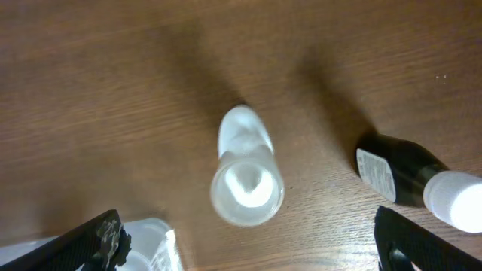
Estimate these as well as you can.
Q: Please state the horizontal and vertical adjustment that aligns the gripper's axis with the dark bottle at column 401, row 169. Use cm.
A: Right: 11.3 cm / down: 2.2 cm
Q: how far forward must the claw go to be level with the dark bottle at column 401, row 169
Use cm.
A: 7.4 cm
